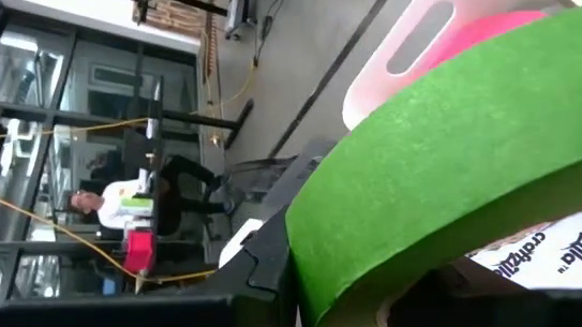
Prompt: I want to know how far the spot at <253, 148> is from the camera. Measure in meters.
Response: 3.08m.

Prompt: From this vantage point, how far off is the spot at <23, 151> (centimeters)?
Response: 367cm.

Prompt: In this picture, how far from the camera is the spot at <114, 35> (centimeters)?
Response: 484cm.

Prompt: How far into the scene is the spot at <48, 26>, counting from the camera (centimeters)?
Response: 438cm.

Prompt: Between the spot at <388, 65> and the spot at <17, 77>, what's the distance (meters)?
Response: 4.95m.

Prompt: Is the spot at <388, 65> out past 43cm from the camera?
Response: No.

